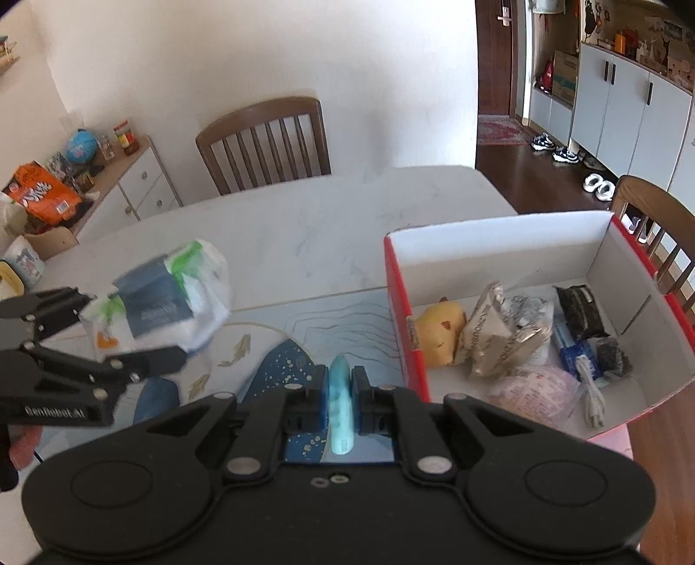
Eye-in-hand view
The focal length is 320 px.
**Question:** Estimate, in the real 3D scene, the distance from the point at [341, 391] to the yellow toy at [439, 332]. Tell me briefly.
**Answer:** About 7 inches apart.

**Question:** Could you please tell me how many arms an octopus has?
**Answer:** Eight arms

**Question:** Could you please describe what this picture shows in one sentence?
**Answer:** A black gripper holds a light-blue object over a table, with another gripper holding a plastic package on the left and an open box of assorted items on the right.

**Question:** I'd like the distance from the camera to the spot at pixel [312, 141]. Answer in a sentence.
**Answer:** The camera is 42 inches from the spot at pixel [312, 141].

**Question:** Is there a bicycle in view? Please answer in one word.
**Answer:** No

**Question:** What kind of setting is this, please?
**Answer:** A room in a home

